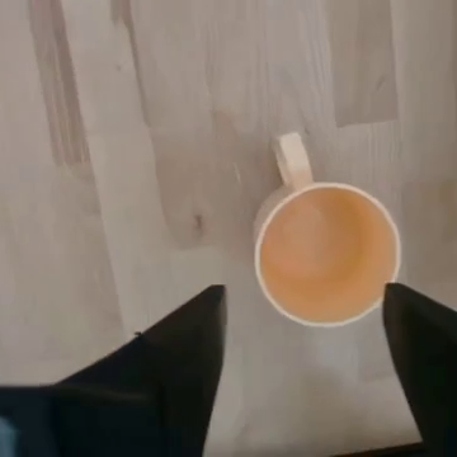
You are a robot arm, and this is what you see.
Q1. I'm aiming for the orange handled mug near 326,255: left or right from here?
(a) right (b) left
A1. (a) right

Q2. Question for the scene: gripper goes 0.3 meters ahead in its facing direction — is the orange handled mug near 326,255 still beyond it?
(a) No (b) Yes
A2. (a) No

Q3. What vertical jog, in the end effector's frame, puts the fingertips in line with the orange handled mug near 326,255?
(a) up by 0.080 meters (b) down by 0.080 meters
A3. (b) down by 0.080 meters

